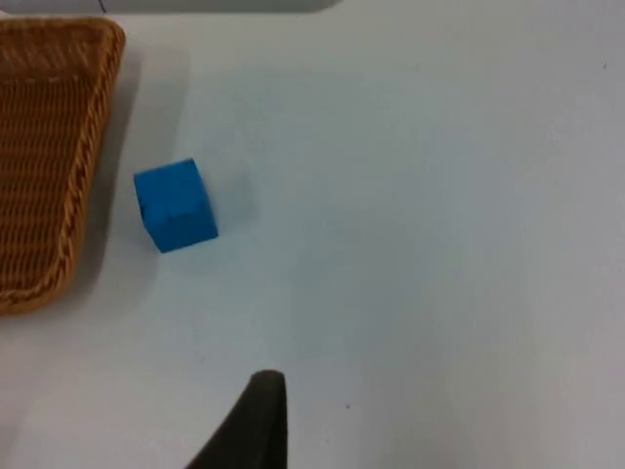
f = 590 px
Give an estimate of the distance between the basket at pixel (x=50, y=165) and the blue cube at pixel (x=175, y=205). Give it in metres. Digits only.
0.149
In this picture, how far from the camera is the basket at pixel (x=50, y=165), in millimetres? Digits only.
525
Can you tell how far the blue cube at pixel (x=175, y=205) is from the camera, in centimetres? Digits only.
45.4
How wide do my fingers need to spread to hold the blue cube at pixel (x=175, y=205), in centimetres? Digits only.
5.2
